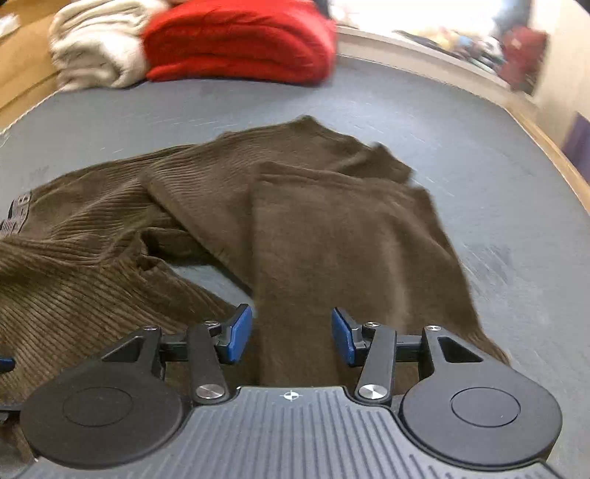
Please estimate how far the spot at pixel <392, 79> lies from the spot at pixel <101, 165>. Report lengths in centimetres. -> Just about 94.3 centimetres.
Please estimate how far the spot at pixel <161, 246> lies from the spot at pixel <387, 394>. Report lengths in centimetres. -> Just about 26.6 centimetres.
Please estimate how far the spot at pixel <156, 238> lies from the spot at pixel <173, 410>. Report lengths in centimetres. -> Just about 25.0 centimetres.
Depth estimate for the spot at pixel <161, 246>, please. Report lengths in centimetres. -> Maybe 26.7 centimetres.
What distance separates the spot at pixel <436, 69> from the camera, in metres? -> About 0.918 metres.
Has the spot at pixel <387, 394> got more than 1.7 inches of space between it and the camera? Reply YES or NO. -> YES
